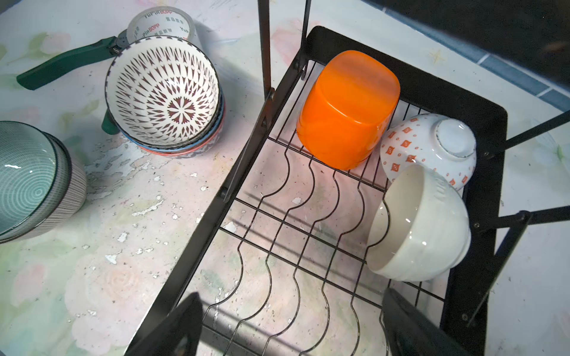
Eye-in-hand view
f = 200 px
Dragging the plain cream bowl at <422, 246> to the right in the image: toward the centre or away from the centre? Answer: away from the centre
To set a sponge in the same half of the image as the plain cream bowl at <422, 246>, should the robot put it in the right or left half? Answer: right
